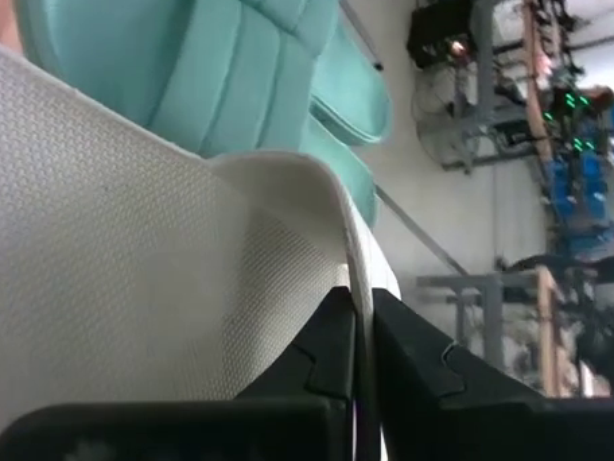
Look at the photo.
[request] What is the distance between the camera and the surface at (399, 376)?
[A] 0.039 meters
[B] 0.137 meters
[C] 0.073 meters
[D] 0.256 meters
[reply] [C] 0.073 meters
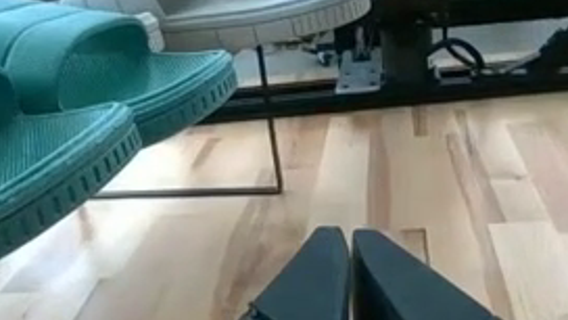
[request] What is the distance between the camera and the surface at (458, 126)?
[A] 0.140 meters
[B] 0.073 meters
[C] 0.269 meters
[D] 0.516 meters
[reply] [D] 0.516 meters
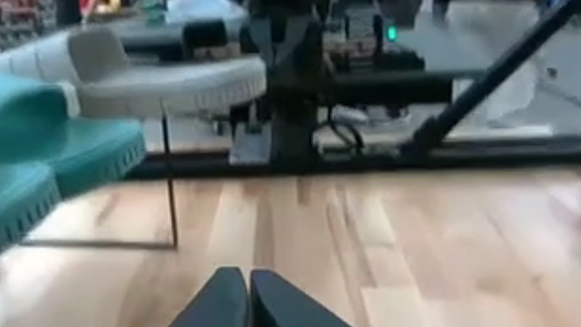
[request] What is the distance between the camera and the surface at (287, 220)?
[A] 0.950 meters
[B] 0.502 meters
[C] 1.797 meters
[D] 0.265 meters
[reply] [B] 0.502 meters
